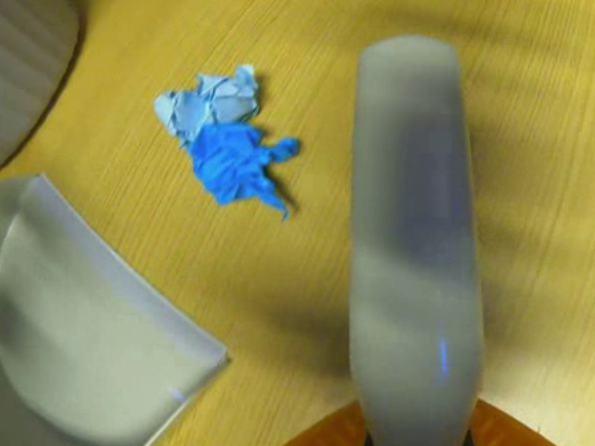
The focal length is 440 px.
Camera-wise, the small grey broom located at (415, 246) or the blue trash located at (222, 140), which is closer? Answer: the small grey broom
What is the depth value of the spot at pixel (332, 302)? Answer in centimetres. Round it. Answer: 18 centimetres
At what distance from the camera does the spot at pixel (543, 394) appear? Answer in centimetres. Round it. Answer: 14 centimetres
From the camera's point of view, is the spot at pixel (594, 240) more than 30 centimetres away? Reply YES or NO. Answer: NO
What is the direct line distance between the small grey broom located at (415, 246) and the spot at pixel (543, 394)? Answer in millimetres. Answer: 118 millimetres
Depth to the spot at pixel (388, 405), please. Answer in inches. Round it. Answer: 4 inches
